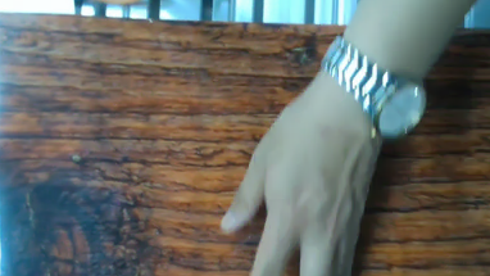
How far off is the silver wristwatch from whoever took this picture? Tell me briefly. The depth of the silver wristwatch is 367 mm.
